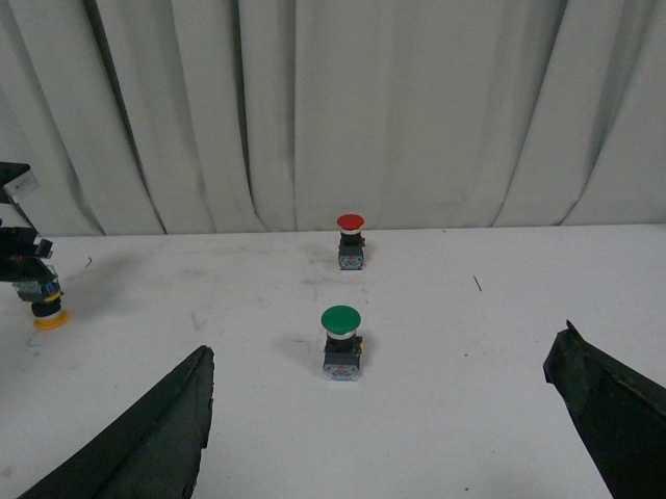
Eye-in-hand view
The gripper's remaining advance to be level with the green button @ (340, 319) is 23.4 cm.
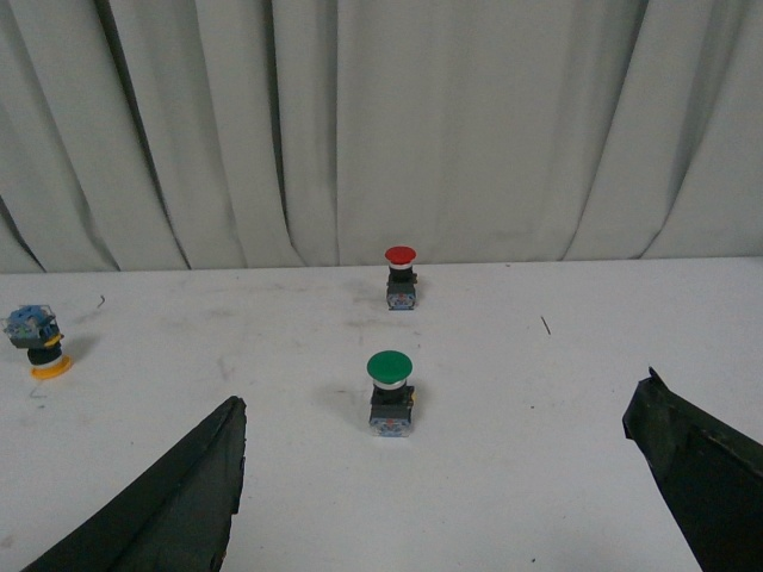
The gripper's remaining advance to be level with the green button @ (390, 366) is 23.5 cm.
